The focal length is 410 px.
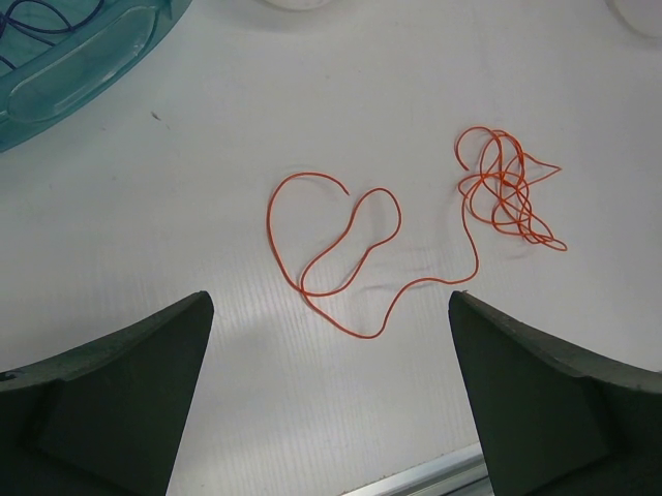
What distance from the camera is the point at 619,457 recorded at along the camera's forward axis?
0.06m

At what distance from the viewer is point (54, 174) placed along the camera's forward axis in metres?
0.24

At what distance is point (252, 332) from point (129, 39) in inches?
7.00

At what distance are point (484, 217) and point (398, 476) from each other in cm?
21.9

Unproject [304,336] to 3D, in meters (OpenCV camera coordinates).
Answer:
(-0.020, 0.056, 0.279)

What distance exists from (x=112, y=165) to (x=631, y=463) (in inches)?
11.04

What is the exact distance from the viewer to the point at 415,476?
0.29 m

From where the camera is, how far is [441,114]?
13.97 inches

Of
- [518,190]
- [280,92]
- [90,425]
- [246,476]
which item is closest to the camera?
[90,425]

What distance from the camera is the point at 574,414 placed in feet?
0.24

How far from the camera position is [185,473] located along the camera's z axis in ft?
0.79

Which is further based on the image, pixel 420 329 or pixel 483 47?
pixel 483 47

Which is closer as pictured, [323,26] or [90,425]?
[90,425]

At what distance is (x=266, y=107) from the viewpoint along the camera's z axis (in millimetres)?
297

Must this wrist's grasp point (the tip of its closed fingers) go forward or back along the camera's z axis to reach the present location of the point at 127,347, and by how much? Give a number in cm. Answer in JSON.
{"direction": "back", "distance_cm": 5.8}

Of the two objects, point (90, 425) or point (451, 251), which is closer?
point (90, 425)

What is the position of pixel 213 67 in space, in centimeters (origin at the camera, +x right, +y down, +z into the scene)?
(-8.6, -13.3, 28.7)

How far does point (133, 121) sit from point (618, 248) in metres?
0.45

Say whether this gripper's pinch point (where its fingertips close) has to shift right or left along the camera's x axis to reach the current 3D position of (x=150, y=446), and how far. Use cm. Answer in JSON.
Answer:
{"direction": "left", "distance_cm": 4.4}

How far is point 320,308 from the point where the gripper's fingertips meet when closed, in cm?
13.9

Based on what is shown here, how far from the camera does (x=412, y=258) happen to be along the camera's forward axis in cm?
32.0

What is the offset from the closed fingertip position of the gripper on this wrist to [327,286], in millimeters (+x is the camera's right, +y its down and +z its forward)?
(-3, 6, 141)

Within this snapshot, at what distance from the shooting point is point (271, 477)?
0.842ft

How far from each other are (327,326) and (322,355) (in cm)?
2.1

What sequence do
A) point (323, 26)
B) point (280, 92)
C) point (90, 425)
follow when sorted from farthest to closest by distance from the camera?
point (323, 26), point (280, 92), point (90, 425)

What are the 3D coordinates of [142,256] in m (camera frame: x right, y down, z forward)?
(-0.119, 0.001, 0.251)

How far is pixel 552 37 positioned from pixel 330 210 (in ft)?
1.10
